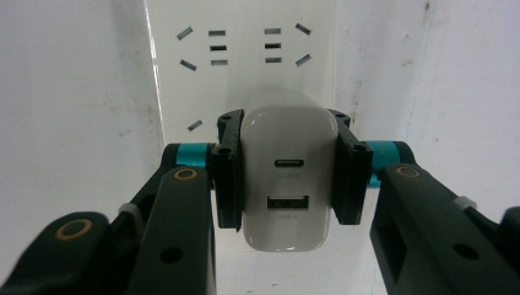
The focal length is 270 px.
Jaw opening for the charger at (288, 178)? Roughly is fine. 0.02 m
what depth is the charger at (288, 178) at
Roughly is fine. 0.07 m
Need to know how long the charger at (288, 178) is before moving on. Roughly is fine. 0.04 m
